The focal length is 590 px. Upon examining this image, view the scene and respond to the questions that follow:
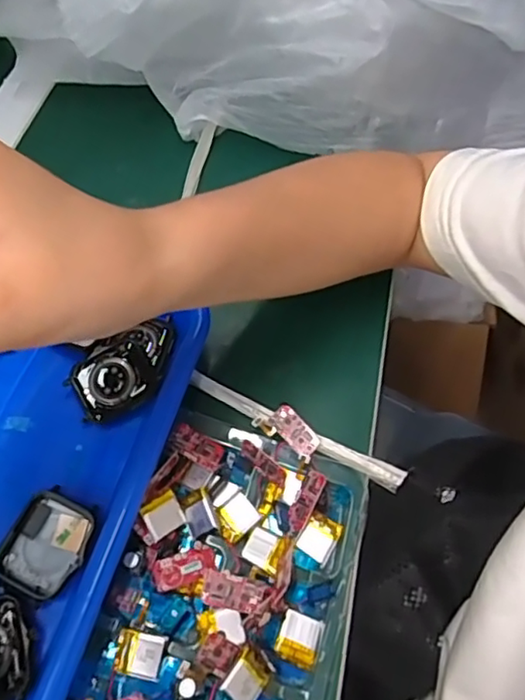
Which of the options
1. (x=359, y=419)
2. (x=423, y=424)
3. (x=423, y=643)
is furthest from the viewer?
(x=423, y=424)

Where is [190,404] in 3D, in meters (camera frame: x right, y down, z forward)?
(-0.042, 0.029, 0.347)

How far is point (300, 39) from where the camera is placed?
0.359 m

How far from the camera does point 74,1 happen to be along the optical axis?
1.110ft

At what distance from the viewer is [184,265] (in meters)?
0.201

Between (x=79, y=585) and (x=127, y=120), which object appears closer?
(x=79, y=585)

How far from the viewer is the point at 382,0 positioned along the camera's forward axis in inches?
13.64

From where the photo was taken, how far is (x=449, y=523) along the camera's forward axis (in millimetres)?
428

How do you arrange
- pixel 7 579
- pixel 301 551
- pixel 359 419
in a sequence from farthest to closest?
pixel 359 419 → pixel 301 551 → pixel 7 579

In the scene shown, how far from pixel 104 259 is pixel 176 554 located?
0.179 m

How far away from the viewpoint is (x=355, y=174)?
309 mm

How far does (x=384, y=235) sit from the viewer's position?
313mm

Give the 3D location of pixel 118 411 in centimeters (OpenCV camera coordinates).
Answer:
(-7.7, 3.1, 32.5)

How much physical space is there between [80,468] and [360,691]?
24.9cm

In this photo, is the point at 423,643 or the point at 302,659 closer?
the point at 302,659

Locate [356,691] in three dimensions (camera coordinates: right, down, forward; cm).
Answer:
(6.2, 22.1, 41.8)

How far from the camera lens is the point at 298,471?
1.053 feet

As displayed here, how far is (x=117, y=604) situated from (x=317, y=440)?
0.412 ft

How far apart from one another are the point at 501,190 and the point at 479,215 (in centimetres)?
1.6

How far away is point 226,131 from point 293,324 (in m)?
0.158

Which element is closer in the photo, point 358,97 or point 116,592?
point 116,592

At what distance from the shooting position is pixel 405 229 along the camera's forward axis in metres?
0.320

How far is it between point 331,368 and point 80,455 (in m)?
0.152
